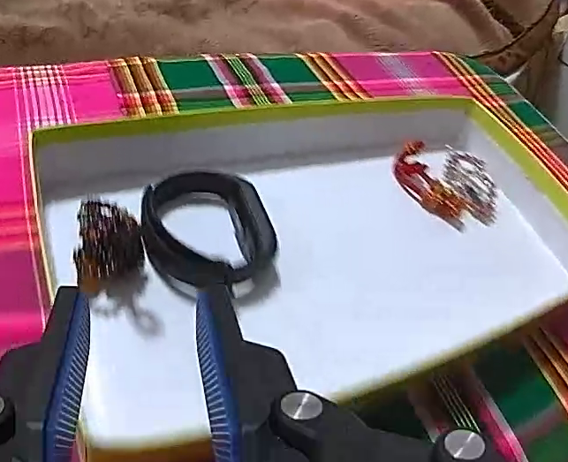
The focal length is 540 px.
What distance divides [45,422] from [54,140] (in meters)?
0.18

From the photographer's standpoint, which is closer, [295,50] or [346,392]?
[346,392]

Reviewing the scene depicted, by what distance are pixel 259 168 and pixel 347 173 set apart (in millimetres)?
53

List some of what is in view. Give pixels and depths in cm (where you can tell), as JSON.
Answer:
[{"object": "black band", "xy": [207, 228]}, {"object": "dark bead bracelet", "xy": [105, 237]}, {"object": "red knotted charm", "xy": [419, 175], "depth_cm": 30.8}]

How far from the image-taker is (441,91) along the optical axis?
418 mm

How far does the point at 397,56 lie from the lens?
1.460ft

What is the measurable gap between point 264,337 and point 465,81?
32.8cm

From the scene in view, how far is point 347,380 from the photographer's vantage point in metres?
0.21

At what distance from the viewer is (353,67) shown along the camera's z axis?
406 mm

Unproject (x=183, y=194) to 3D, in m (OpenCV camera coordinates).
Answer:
(-0.047, -0.017, 0.253)

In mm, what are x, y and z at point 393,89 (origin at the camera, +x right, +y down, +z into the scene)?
(86, -103, 398)

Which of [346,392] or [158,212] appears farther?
[158,212]

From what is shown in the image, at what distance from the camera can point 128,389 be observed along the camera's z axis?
185 mm

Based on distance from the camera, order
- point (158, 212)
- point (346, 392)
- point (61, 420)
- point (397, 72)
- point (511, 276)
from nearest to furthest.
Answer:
point (61, 420)
point (346, 392)
point (158, 212)
point (511, 276)
point (397, 72)

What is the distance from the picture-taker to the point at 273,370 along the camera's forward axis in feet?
0.31

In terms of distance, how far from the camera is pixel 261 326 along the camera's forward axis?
221 millimetres

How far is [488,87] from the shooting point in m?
0.45

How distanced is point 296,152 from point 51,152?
133mm
